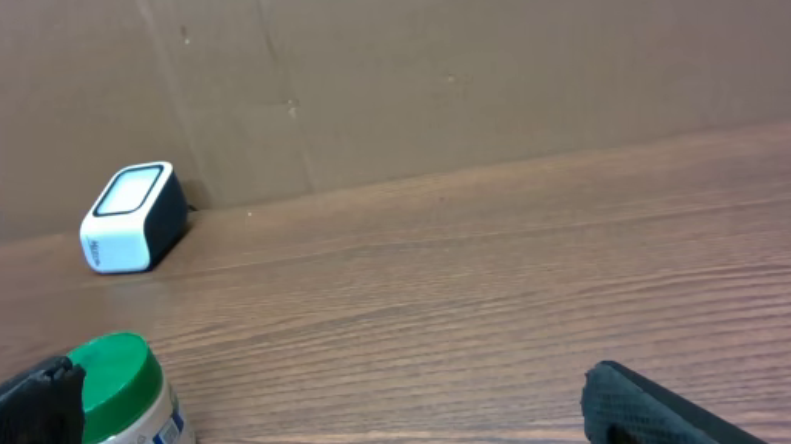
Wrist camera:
Seen from the wrist camera, the jar at [139, 440] is offset from the fingertips by 5 in left.
The remaining forward travel before the fingers are even with the jar at [139, 440] is 5 in.
In the tool frame, the up-or-down offset from the tool line to the jar at [139, 440] is 6 in down.
